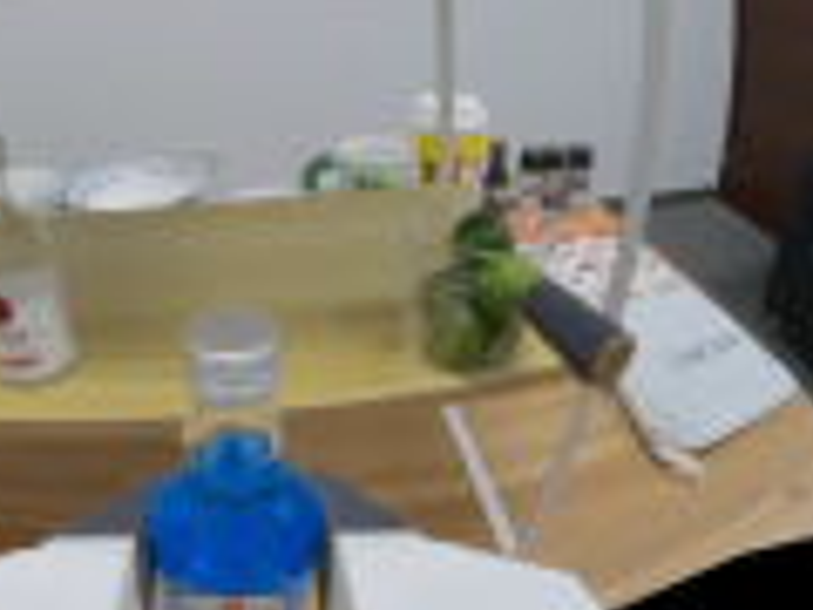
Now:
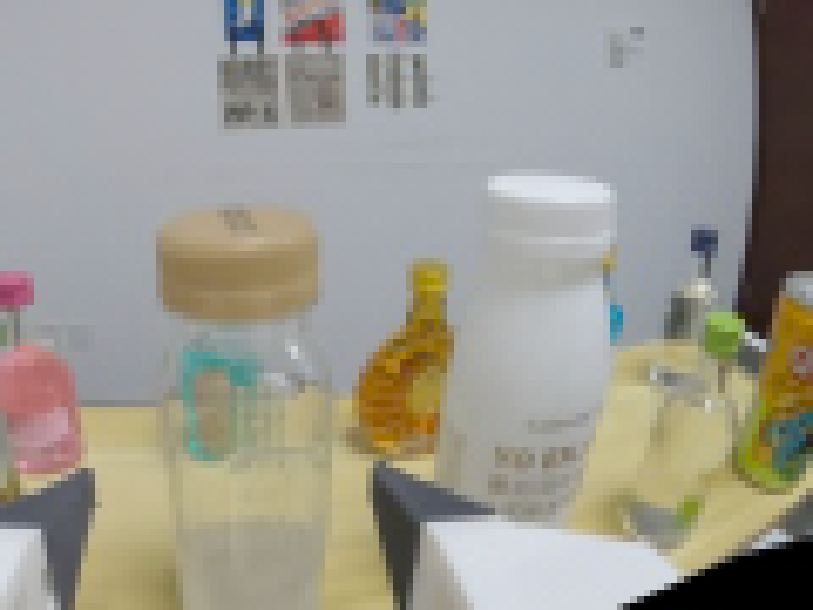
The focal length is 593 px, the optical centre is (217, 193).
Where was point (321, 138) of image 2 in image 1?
out of view
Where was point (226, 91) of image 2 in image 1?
out of view
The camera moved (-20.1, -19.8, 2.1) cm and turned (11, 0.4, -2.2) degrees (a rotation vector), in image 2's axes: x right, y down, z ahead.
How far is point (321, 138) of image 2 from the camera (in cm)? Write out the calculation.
Same point in image 1: out of view, so can't triangulate
Estimated depth ≈ 195.2 cm
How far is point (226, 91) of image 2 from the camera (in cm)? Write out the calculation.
Same point in image 1: out of view, so can't triangulate
Estimated depth ≈ 192.0 cm
